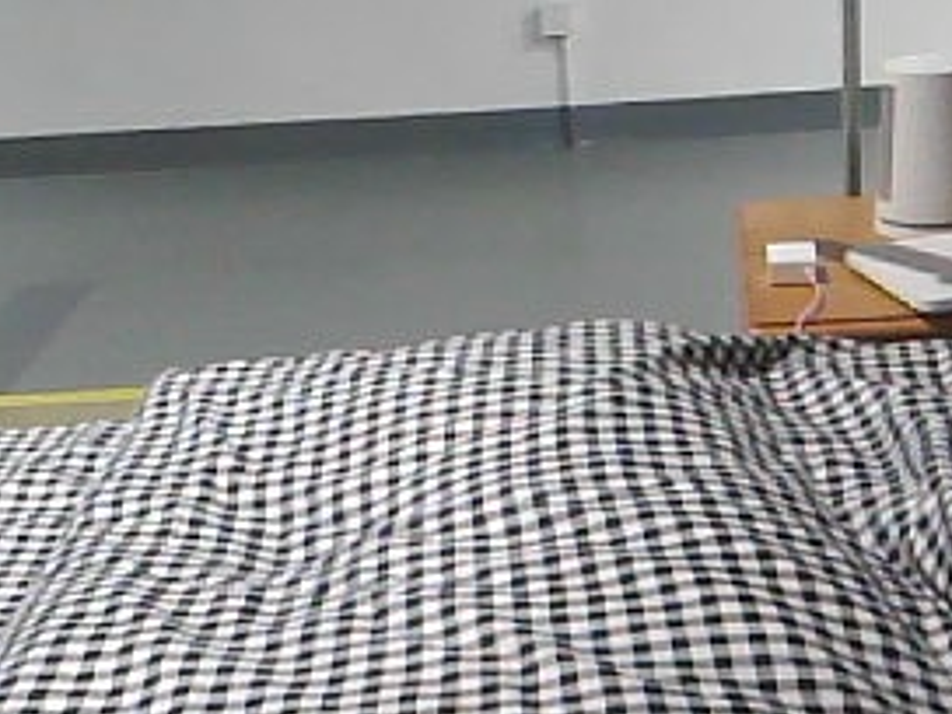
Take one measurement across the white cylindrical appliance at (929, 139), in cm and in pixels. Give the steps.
Real size ≈ 18.1 cm
Edge pixels: (929, 57), (929, 225)
Size in the image = 225 - 57 = 168 px
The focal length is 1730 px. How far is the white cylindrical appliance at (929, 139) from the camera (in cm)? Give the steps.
Depth = focal length · real size / size in the image = 1730 · 18.1 / 168 = 186.4 cm
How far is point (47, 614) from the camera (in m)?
1.069
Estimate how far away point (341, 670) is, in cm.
94.8
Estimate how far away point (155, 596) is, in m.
1.079
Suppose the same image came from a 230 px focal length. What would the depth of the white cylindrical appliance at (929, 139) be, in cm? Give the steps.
Depth = focal length · real size / size in the image = 230 · 18.1 / 168 = 24.8 cm
